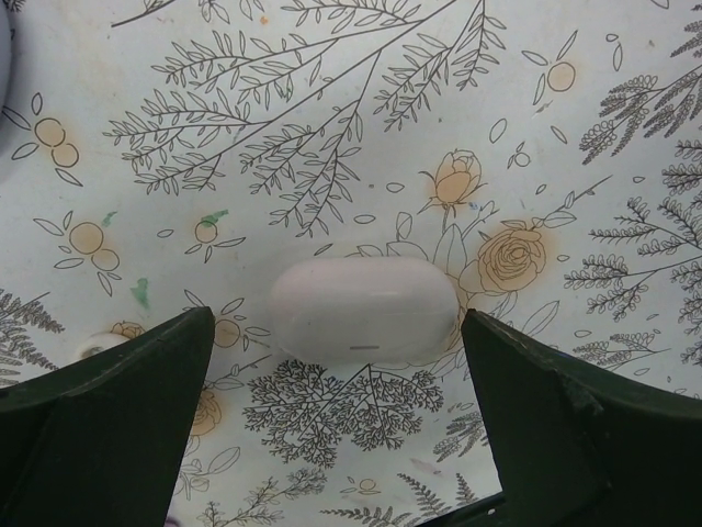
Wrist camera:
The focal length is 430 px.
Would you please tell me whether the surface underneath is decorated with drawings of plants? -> Yes, it is covered with drawings of leaves, branches and flowers.
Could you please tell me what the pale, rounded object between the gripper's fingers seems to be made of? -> Smooth, glossy plastic
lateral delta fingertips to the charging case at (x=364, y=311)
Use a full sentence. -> Measured left/right from the fingertips, the charging case at (x=364, y=311) sits 9 mm right.
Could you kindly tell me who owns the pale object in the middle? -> I'm sorry, but I can't tell from the photo who owns it.
